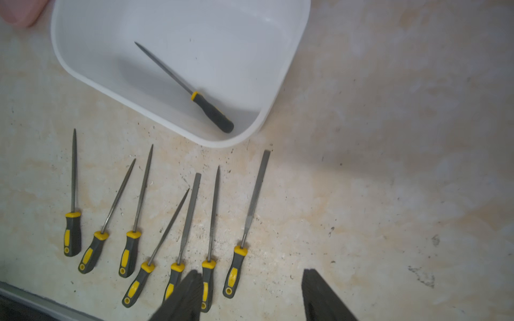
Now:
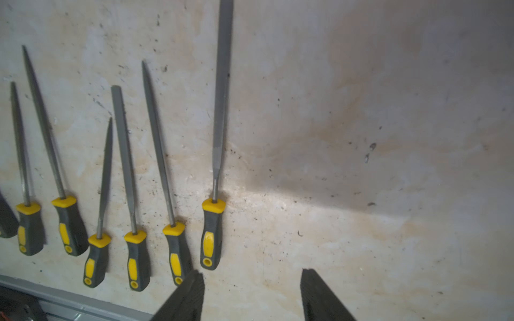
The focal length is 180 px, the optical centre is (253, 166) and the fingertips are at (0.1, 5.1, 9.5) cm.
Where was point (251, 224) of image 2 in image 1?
[261, 267]
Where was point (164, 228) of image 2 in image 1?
[203, 262]
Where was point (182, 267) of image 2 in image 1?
[208, 295]
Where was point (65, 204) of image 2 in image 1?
[135, 236]
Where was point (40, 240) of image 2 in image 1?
[95, 262]
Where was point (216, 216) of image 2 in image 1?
[241, 258]
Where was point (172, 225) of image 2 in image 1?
[208, 260]
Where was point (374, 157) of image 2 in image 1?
[333, 234]
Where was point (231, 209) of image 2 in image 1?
[250, 255]
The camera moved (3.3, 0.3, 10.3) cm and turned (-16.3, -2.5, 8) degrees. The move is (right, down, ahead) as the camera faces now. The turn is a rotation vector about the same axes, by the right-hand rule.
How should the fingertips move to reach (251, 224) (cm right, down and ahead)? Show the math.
In image 1: (261, 267)
Lens distortion: small
Without the rotation = (261, 267) rotated by (16.3, 2.5, -8) degrees = (277, 206)
Disparity in x = 277 − 251 = 26 px
Pixels from centre = 277 − 253 = 24 px
Depth = (focal length × move right − pixels from centre × move ahead) ÷ disparity = (180 × 3.3 − 24 × 10.3) ÷ 26 = (594 − 247.2) ÷ 26 = 346.8 ÷ 26 = 13.3 cm
Right of the camera ≈ -0.2 cm
Down from the camera ≈ 4.0 cm
Offset = (right, down, depth) − fingertips = (-0.2, 4.0, 13.3) − (0.1, 5.1, 9.5) = (-0.3, -1.1, 3.8) cm
Between the fingers? no
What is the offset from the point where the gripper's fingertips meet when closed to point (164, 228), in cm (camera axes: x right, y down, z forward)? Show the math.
In image 1: (203, 262)
Lens distortion: small
Without the rotation = (203, 262) rotated by (16.3, 2.5, -8) degrees = (225, 208)
Disparity in x = 225 − 164 = 61 px
Pixels from centre = 225 − 253 = -28 px
Depth = (focal length × move right − pixels from centre × move ahead) ÷ disparity = (180 × 3.3 − (-28) × 10.3) ÷ 61 = (594 − (-288.4)) ÷ 61 = 882.4 ÷ 61 = 14.5 cm
Right of the camera ≈ -7.1 cm
Down from the camera ≈ 4.6 cm
Offset = (right, down, depth) − fingertips = (-7.1, 4.6, 14.5) − (0.1, 5.1, 9.5) = (-7.2, -0.5, 5.0) cm
Between the fingers? no
